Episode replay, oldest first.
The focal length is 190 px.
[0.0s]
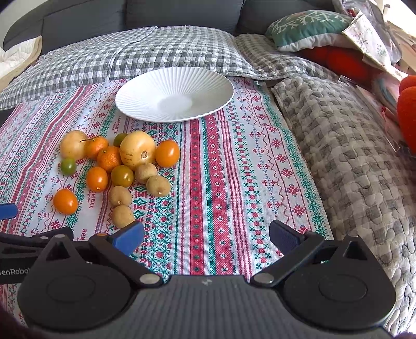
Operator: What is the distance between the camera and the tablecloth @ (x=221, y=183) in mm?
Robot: 238mm
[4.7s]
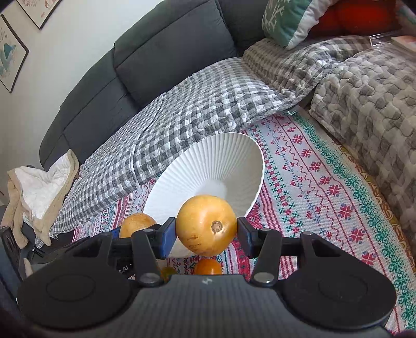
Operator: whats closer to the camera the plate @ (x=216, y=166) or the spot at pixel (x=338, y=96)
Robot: The spot at pixel (x=338, y=96)
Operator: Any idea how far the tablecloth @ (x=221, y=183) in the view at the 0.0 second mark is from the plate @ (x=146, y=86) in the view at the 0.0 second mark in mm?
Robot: 261mm
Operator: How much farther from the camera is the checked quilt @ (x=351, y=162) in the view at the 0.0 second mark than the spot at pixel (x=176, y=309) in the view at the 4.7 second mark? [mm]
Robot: 172mm
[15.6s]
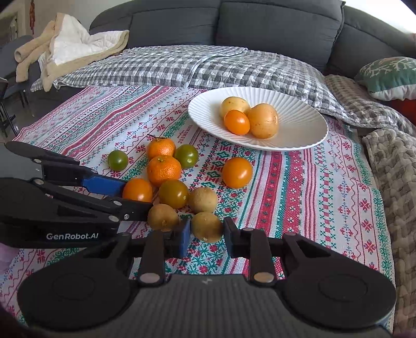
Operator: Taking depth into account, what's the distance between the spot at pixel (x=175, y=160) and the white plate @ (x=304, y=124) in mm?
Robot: 205mm
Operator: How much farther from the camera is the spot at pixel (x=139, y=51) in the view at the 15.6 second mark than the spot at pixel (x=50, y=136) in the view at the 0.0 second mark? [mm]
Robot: 519mm
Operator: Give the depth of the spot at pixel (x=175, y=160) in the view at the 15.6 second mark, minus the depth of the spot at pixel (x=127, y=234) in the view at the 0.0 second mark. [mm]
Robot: 107mm
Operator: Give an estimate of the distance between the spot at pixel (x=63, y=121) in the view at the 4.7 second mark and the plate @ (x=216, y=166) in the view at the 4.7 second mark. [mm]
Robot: 1249mm
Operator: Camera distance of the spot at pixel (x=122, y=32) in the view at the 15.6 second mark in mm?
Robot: 882mm
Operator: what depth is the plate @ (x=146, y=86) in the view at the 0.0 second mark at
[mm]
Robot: 349mm
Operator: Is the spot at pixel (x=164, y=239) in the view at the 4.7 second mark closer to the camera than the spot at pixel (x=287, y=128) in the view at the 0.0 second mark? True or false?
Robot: True
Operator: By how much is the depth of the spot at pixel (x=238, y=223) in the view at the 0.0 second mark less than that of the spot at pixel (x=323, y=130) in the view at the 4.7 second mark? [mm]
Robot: 36mm
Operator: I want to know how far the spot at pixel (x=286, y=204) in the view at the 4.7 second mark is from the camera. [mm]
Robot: 203mm
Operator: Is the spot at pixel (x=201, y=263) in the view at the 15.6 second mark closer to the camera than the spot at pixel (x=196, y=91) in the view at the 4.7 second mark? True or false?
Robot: True
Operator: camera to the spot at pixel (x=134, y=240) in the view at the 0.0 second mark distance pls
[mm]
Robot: 105mm
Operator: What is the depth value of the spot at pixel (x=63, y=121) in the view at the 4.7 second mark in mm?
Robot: 1006mm
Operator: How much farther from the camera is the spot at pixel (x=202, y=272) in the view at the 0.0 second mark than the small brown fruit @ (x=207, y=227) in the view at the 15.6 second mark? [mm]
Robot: 35mm
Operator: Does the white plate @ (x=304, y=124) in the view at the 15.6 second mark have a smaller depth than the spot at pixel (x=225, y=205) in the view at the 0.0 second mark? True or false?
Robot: False
